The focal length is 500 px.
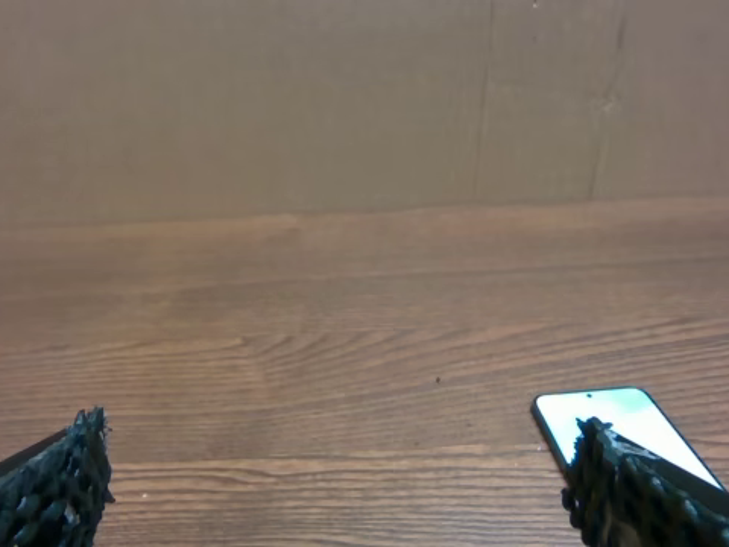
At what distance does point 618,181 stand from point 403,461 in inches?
19.63

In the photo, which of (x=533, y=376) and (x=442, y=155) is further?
(x=442, y=155)

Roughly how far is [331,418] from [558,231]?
0.359m

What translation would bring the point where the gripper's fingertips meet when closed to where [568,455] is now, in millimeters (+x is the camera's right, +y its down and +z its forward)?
(122, 71, 192)

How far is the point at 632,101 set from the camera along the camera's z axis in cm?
57.9

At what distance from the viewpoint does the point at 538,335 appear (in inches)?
15.55

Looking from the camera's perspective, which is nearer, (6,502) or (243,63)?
(6,502)

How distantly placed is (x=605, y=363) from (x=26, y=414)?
0.412 m

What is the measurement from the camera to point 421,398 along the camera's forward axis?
33.8 centimetres

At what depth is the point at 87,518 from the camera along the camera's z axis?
87mm

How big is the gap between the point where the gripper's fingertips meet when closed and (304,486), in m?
0.206

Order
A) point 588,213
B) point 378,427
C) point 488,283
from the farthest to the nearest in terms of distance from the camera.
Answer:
point 588,213
point 488,283
point 378,427

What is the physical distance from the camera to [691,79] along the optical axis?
1.875 ft

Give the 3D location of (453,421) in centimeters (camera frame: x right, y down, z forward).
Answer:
(5.7, 9.5, 32.0)

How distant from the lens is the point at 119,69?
20.99 inches

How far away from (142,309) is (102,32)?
31.0cm

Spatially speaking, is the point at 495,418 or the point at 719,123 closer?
the point at 495,418

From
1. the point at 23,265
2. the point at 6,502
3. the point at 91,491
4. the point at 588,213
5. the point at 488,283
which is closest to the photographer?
the point at 6,502

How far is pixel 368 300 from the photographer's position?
44.5 cm

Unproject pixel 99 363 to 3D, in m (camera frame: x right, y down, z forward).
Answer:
(-0.207, 0.071, 0.376)

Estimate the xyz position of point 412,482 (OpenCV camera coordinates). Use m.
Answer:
(0.027, 0.119, 0.281)

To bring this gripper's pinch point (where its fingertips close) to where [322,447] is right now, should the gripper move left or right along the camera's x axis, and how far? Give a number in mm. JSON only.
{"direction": "left", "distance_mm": 21}

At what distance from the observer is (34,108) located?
54.8 centimetres

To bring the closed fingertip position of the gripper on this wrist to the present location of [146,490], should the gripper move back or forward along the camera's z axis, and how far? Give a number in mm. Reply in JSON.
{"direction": "forward", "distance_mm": 184}

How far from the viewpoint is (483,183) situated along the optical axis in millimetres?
617

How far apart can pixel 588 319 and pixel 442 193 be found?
0.265m

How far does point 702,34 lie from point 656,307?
341 mm
